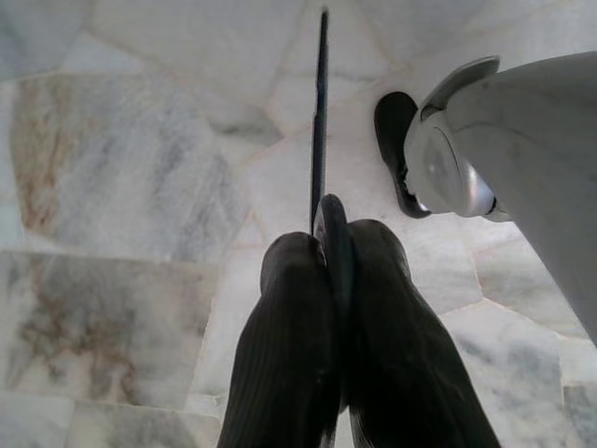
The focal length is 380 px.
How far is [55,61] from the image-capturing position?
64.1cm

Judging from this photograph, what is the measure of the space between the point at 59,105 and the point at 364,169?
0.545 metres

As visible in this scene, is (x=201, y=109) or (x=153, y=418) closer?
(x=201, y=109)

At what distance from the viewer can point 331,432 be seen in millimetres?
62

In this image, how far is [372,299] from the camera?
0.214ft

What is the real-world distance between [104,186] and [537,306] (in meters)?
0.793

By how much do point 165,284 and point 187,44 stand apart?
1.387ft

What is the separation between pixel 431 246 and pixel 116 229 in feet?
1.860

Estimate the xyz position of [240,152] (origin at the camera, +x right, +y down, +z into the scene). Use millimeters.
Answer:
(-104, -117, 636)

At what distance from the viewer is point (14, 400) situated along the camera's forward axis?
2.689ft

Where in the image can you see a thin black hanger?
(322, 122)

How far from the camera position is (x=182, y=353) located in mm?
738

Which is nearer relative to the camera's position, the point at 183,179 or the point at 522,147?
the point at 522,147

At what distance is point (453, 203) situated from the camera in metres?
0.291

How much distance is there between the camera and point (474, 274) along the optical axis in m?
0.640

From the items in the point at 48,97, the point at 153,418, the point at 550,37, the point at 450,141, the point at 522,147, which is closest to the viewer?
the point at 522,147

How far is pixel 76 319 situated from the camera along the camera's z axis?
0.750 metres

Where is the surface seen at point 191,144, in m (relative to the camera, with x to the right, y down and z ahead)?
(-0.188, -0.133, 0.643)
